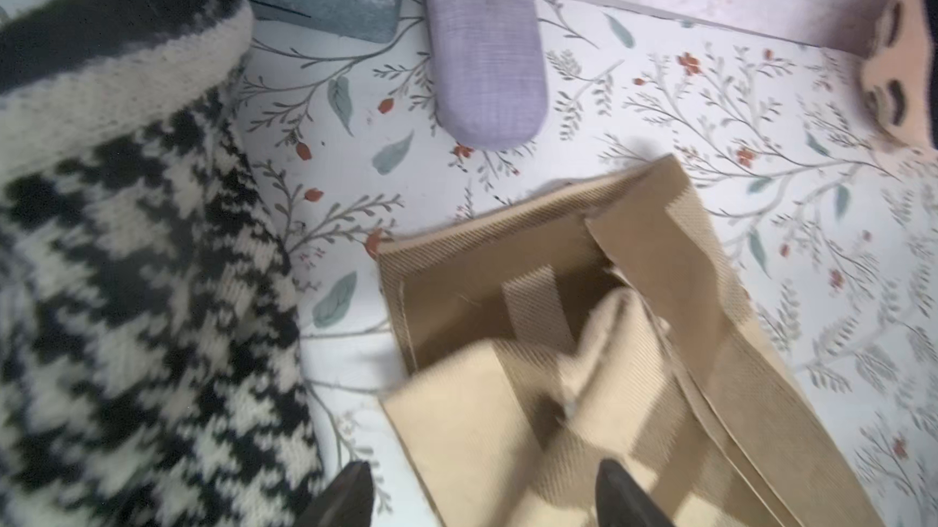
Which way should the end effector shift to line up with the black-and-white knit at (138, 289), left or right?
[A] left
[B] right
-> A
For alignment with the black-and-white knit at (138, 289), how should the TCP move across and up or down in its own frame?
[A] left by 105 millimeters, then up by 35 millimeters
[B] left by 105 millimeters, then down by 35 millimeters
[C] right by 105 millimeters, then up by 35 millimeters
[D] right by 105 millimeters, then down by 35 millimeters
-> A
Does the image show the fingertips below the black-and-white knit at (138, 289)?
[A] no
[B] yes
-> B
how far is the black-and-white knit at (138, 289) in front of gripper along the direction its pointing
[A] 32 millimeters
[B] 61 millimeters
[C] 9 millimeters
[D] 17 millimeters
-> A
